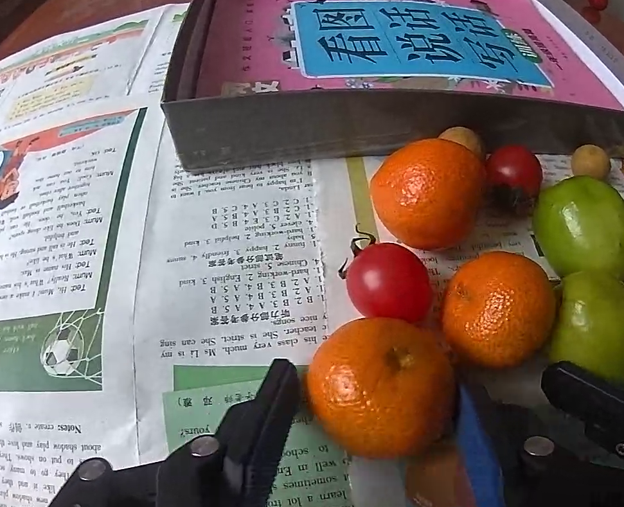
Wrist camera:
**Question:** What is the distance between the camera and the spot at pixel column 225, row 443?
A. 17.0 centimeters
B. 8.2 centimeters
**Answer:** B

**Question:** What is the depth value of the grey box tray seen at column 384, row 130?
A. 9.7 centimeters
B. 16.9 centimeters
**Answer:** B

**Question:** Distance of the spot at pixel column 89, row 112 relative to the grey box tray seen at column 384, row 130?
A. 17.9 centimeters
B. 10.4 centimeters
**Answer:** A

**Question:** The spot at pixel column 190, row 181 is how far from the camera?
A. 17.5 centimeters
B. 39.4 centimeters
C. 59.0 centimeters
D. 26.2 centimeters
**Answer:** A

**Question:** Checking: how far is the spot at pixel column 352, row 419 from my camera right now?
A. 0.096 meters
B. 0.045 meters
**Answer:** A

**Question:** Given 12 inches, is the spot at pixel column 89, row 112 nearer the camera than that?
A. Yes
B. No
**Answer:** A

